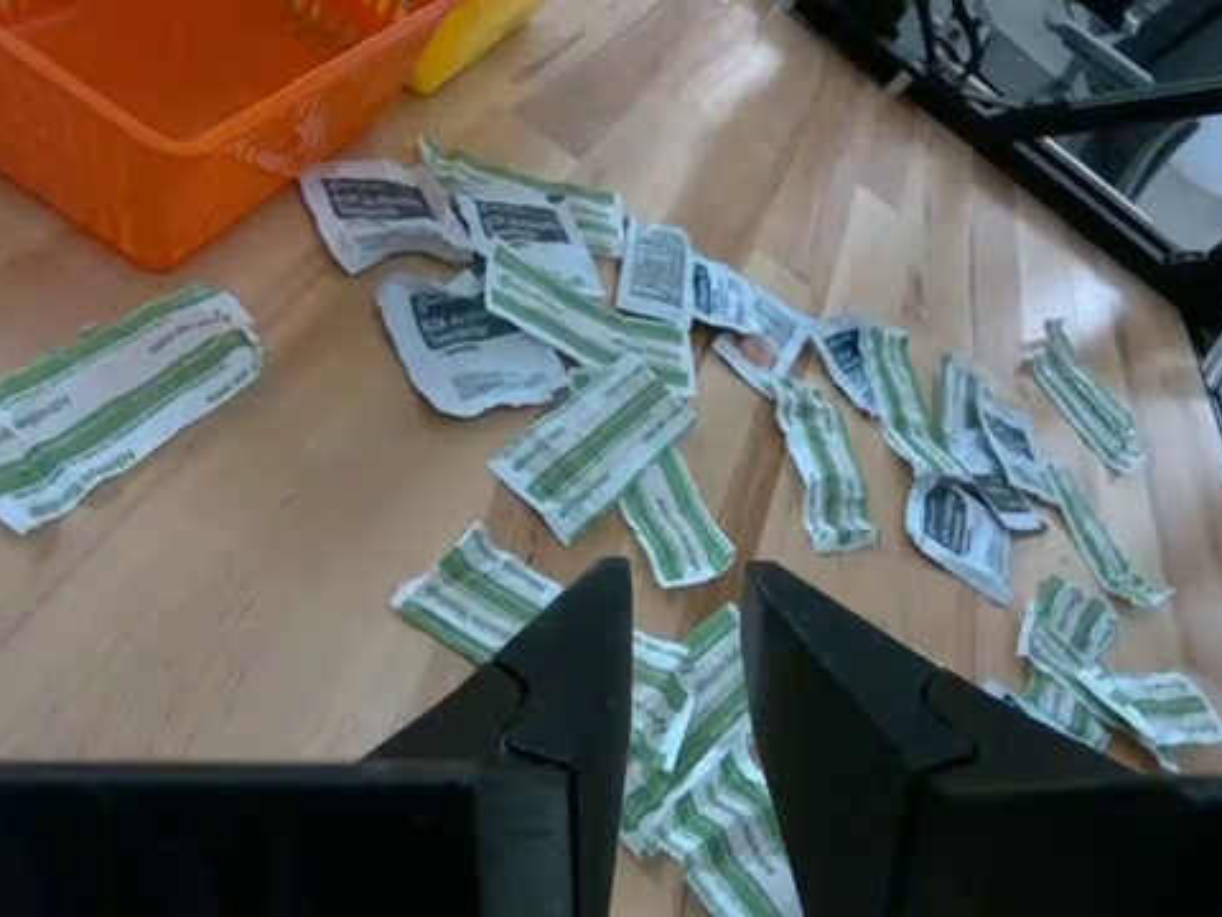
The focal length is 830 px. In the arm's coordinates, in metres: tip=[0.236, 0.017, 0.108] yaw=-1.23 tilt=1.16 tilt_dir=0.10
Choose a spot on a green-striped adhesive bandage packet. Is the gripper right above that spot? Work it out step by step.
Green-striped adhesive bandage packet: pixel (26, 444)
Where the gripper would land: (414, 853)
Error right in the picture ~ -0.109 m
Error up in the picture ~ 0.073 m
Picture right, in the arm's axes = (cos(yaw), sin(yaw)) = (cos(-1.23), sin(-1.23)) = (0.334, -0.942)
Picture up, in the arm's axes = (-sin(yaw), cos(yaw)) = (0.942, 0.334)
Move = error right * picture right + error up * picture up = -0.109 * (0.334, -0.942) + 0.073 * (0.942, 0.334) = (0.032, 0.127) m
New position = tip + move = (0.236, 0.017) + (0.032, 0.127) = (0.268, 0.144) m
Distance to move = sqrt(0.032**2 + 0.127**2) = 0.131 m
Lined up (within 0.02 m)? 0.131 >= 0.02, so no
